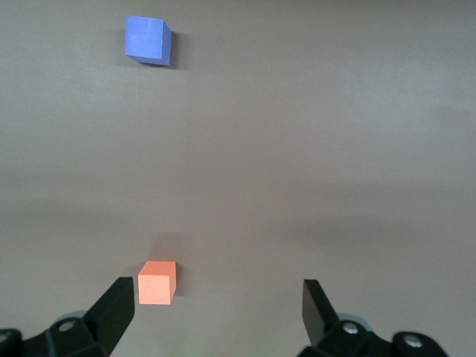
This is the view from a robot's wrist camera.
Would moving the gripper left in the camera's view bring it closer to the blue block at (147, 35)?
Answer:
yes
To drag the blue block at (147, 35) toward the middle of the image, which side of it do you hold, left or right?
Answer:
right
